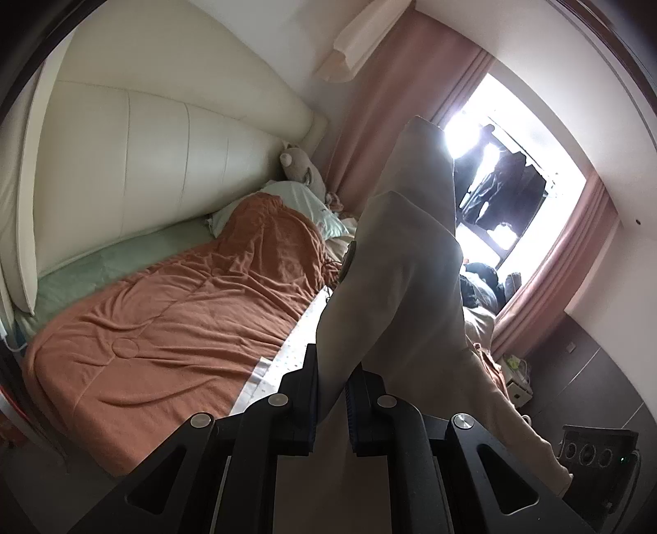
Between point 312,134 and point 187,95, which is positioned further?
point 312,134

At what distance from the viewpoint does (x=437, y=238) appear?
0.341 feet

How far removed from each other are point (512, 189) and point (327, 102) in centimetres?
164.2

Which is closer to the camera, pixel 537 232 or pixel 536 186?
pixel 536 186

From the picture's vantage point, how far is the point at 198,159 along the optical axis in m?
0.595

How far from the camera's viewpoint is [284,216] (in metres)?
0.918

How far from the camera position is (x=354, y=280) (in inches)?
3.76

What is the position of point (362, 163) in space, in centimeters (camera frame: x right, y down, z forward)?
(21.5, -79.0, 149.2)

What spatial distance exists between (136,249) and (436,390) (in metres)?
0.697

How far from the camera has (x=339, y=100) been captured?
4.438 ft

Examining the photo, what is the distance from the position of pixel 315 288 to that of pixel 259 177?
57.5 centimetres

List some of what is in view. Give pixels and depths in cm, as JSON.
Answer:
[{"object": "plush toy", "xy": [299, 169], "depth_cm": 111.1}, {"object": "rust-brown blanket", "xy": [176, 321], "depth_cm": 43.8}, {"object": "large beige garment", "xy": [402, 288], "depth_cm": 9.7}, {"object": "cream headboard", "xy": [156, 156], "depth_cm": 43.4}]

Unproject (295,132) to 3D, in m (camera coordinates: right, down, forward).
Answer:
(-0.185, -0.853, 1.214)

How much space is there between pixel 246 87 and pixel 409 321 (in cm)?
89.4

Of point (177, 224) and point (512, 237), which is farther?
point (512, 237)

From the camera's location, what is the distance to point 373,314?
0.090 meters

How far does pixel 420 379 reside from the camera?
113mm

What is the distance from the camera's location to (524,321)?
1553 millimetres
